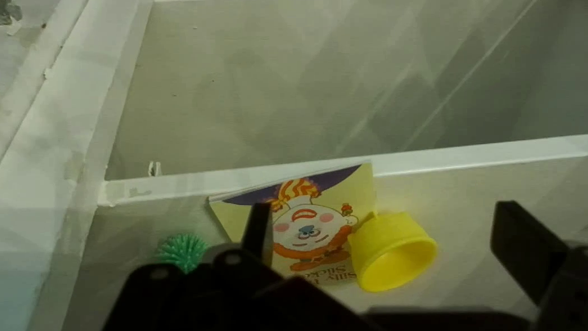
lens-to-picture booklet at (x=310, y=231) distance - 29.3cm
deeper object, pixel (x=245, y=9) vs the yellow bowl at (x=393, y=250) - pixel (x=245, y=9)
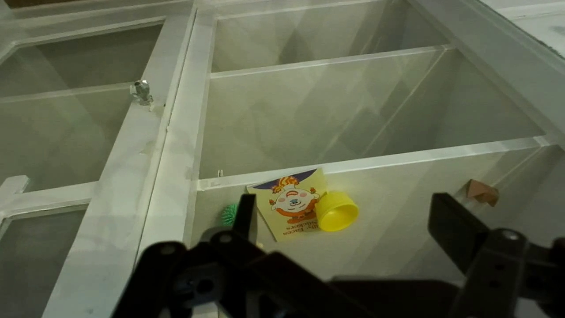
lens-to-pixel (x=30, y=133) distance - 65.7cm
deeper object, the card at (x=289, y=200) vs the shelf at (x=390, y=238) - the shelf
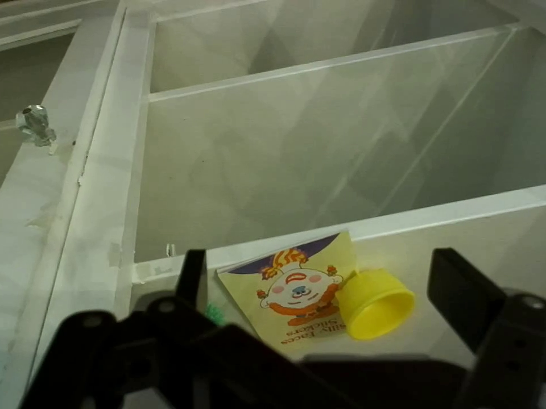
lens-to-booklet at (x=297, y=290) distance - 34.6cm
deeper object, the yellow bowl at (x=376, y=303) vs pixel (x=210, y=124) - pixel (x=210, y=124)
